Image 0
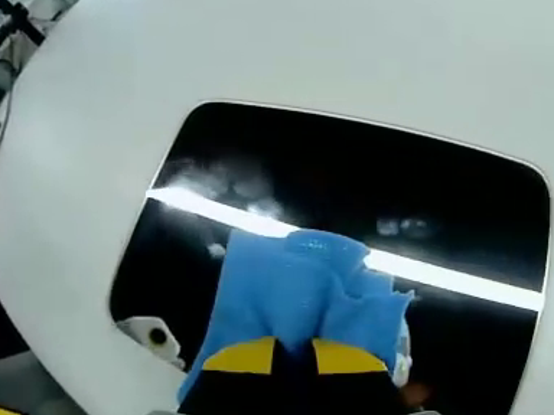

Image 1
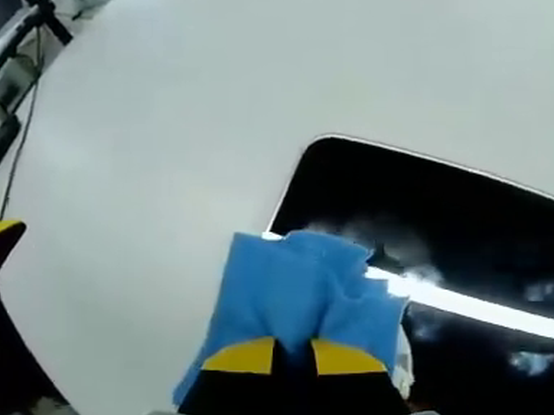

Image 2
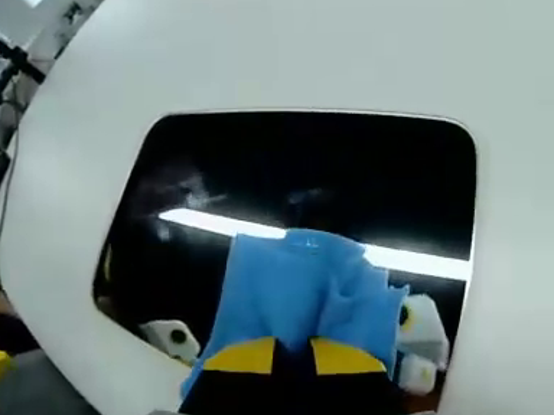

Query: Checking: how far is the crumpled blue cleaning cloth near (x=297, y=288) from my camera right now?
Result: Its depth is about 0.111 metres.
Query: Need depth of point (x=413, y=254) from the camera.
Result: It's about 0.124 metres away.
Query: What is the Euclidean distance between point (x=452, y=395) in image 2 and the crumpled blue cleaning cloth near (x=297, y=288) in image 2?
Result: About 0.089 metres.
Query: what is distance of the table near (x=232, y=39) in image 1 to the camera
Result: 0.248 metres or so.
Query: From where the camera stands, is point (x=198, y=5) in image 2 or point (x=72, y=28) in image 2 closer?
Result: Point (x=198, y=5) in image 2 is closer.
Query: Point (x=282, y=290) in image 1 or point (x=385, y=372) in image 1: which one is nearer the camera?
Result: Point (x=385, y=372) in image 1, it seems.
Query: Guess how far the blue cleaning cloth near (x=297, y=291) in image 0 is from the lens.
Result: Approximately 0.110 metres.
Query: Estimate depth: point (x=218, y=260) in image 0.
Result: The depth is 0.155 metres.
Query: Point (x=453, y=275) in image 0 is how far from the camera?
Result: 0.121 metres from the camera.
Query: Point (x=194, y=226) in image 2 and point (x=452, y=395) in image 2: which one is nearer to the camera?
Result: Looks like point (x=452, y=395) in image 2.
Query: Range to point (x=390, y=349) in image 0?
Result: It's about 0.101 metres away.
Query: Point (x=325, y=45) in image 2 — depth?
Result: I'd estimate 0.197 metres.
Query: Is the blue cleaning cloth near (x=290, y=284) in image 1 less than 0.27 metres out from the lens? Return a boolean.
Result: true
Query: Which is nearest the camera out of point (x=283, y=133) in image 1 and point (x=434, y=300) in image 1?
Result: That would be point (x=434, y=300) in image 1.
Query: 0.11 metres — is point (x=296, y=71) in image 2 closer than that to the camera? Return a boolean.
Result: false
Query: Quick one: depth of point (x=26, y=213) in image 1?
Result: About 0.241 metres from the camera.
